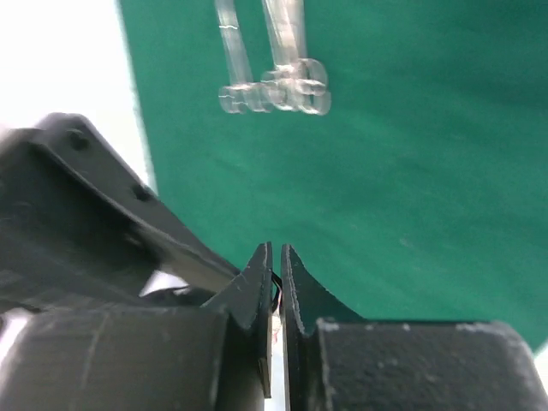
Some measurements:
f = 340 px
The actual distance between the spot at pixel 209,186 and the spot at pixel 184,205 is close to eleven centimetres.
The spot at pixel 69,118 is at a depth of fourteen centimetres.
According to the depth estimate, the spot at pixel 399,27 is twenty-one centimetres from the camera.
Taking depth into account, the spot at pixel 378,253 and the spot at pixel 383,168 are eight centimetres apart.
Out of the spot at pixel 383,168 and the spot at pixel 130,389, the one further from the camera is the spot at pixel 383,168.
